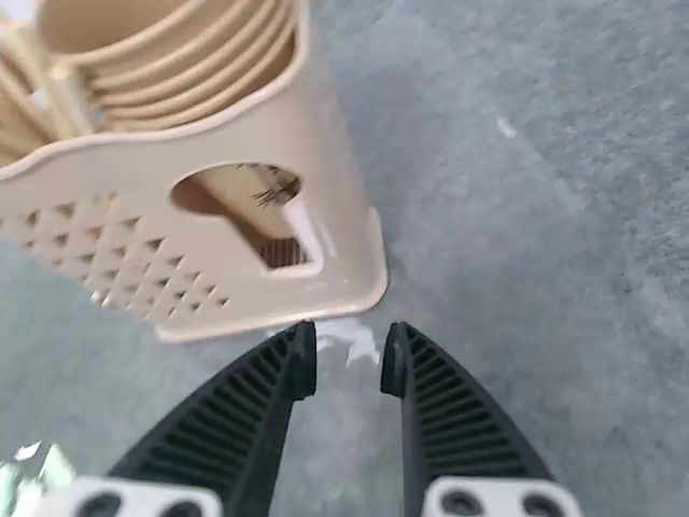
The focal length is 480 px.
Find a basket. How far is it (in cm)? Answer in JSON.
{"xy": [249, 270], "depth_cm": 22.4}
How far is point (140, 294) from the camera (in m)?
0.239
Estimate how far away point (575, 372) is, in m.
0.235
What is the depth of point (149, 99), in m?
0.136
